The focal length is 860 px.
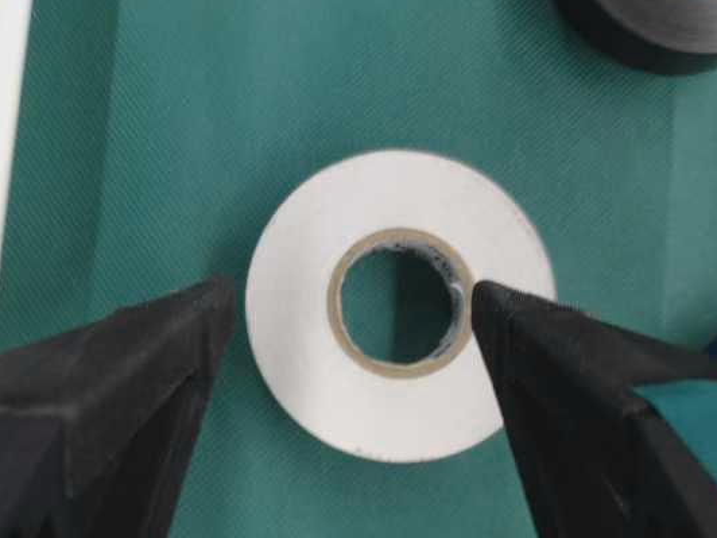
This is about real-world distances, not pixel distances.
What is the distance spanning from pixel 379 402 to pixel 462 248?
0.042 meters

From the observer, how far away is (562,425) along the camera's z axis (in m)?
0.114

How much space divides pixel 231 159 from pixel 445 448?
92 mm

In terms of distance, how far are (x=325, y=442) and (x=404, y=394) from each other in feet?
0.091

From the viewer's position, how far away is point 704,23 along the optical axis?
22.5 cm

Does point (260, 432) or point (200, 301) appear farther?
point (260, 432)

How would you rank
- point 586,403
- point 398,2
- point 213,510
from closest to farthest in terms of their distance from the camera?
point 586,403 < point 213,510 < point 398,2

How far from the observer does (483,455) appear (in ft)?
0.727

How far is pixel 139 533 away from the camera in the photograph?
129 millimetres

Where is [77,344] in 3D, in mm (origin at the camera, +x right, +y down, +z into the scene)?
(-40, 11, 121)

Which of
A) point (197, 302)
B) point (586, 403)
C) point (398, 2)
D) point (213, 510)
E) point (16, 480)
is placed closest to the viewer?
point (16, 480)

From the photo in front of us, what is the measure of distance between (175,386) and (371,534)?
10.1cm

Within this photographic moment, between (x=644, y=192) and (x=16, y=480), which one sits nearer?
(x=16, y=480)

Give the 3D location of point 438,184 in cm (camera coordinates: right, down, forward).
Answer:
(2.0, -2.1, 21.1)

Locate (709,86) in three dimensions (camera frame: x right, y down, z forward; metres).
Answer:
(0.098, -0.051, 0.242)

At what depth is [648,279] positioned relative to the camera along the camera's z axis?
23.2 cm

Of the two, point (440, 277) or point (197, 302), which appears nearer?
point (197, 302)

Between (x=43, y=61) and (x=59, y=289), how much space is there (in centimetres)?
6.0

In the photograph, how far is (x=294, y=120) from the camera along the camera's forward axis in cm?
22.8

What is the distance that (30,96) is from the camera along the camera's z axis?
0.721 feet

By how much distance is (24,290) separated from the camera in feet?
0.700

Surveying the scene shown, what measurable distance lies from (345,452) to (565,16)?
0.437 ft

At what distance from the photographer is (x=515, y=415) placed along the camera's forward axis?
0.140 m
